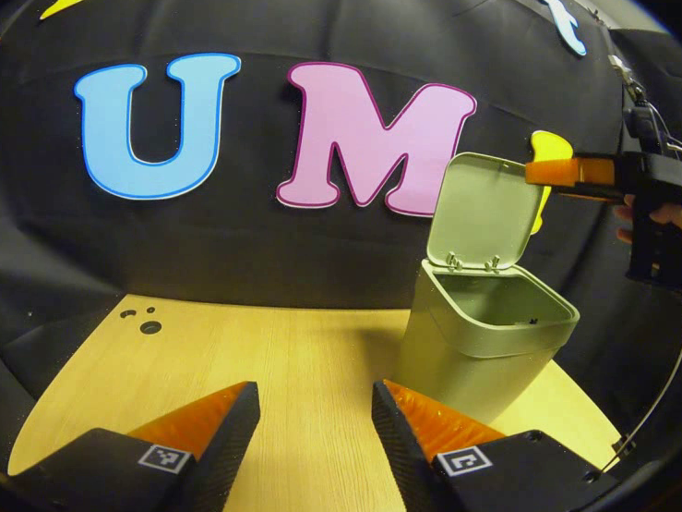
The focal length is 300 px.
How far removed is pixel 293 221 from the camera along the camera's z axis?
0.555 m

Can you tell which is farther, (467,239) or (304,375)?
(304,375)

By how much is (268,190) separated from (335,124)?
0.599 ft

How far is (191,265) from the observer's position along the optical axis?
1.878 feet

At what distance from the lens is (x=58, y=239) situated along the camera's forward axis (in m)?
0.441

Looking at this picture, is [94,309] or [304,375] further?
[94,309]

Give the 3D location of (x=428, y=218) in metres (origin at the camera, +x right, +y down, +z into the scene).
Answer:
(0.187, -0.089, 0.603)

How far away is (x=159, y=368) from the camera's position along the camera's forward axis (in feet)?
1.450

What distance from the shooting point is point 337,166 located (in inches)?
20.13

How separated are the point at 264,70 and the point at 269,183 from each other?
0.234 meters

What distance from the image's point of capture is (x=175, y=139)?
1.366 ft

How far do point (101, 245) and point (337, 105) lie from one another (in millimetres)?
588

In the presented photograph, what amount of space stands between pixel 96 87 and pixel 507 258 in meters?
0.827

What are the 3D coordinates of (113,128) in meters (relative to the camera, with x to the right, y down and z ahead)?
(-0.405, -0.266, 0.366)

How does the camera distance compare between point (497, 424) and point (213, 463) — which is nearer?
point (213, 463)

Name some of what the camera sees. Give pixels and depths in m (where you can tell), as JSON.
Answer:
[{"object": "cable", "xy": [672, 376]}, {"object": "pale green bin", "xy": [471, 358], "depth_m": 0.278}, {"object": "wooden table", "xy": [275, 358], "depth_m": 0.536}]

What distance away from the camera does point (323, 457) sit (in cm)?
33.2

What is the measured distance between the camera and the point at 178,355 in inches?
19.26
